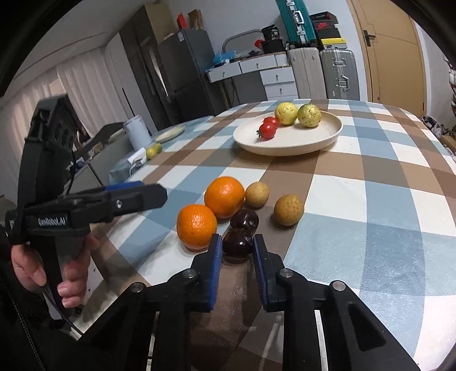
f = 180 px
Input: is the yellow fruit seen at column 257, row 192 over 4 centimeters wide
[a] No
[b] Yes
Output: a
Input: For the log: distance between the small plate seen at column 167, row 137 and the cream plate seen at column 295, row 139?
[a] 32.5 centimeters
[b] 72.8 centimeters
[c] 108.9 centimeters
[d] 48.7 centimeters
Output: b
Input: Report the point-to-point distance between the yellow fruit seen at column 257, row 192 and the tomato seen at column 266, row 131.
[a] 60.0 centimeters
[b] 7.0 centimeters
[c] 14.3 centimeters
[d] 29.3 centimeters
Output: c
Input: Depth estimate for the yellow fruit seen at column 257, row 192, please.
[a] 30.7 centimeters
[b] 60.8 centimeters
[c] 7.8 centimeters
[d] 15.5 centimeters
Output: d
